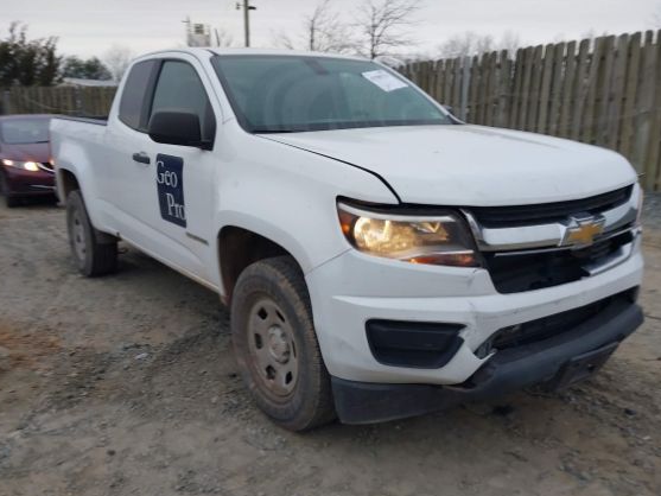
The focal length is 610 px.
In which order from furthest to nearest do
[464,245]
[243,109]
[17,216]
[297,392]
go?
[17,216]
[243,109]
[297,392]
[464,245]

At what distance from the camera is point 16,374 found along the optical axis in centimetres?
378

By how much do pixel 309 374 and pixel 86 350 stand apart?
2111mm

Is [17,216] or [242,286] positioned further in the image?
[17,216]

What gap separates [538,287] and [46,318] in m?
3.81

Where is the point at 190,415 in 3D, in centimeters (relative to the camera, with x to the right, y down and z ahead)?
(-75, 89, 326)

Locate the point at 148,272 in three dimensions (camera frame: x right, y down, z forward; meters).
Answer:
(-1.78, 0.24, 6.02)

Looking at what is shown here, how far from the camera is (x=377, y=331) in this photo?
2399 mm

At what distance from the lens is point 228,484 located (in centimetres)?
269

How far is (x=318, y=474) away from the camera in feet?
9.02

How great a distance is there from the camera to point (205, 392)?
3521mm

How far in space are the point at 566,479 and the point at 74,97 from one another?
702 inches

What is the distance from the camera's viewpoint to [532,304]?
245 cm

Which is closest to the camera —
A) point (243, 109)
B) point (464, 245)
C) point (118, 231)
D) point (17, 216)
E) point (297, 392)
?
point (464, 245)

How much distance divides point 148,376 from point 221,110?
1.65 metres

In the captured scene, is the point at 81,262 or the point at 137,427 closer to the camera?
the point at 137,427

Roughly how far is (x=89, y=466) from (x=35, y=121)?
32.0 feet

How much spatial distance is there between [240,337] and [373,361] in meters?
1.06

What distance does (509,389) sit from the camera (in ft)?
8.08

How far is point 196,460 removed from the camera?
286 cm

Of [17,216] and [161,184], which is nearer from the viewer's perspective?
[161,184]

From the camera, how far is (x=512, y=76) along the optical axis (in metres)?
9.85

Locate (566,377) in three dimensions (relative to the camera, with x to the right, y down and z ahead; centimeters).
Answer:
(103, 57, 267)
